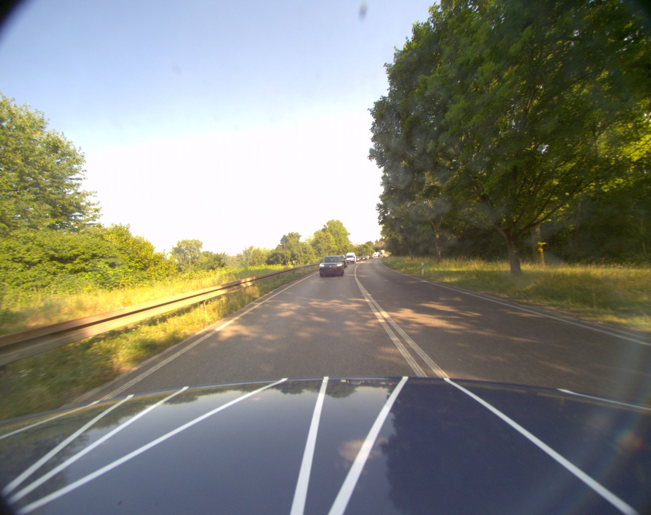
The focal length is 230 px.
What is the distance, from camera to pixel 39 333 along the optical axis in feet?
13.9

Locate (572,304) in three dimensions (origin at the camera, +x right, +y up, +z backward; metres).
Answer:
(7.21, -1.38, -6.77)

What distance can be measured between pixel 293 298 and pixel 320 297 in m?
1.14

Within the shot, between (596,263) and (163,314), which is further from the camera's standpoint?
(596,263)

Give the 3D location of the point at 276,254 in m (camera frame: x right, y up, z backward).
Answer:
(-10.26, 0.67, -49.25)

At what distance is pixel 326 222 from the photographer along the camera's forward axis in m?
79.8

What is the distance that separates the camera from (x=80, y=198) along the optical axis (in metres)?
11.9

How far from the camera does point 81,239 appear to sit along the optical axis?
1156cm

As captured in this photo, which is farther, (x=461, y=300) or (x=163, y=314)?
(x=461, y=300)

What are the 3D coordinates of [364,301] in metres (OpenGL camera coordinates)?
(1.42, -1.58, -8.42)

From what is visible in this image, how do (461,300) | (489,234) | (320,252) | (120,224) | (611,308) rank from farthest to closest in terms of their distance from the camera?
1. (320,252)
2. (489,234)
3. (120,224)
4. (461,300)
5. (611,308)

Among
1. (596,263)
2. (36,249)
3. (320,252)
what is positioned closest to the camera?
(36,249)

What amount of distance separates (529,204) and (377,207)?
3012 cm

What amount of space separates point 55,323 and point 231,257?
119ft

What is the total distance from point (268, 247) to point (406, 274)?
44807 mm

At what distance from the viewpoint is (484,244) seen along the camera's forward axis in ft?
117

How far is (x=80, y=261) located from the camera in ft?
35.3

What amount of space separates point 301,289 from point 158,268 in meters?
9.30

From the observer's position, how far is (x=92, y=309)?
5.21 metres

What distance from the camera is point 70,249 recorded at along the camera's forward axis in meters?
10.3

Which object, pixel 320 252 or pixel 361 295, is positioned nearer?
pixel 361 295

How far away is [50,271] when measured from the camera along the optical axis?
390 inches

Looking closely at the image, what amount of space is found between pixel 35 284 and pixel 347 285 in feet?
42.9
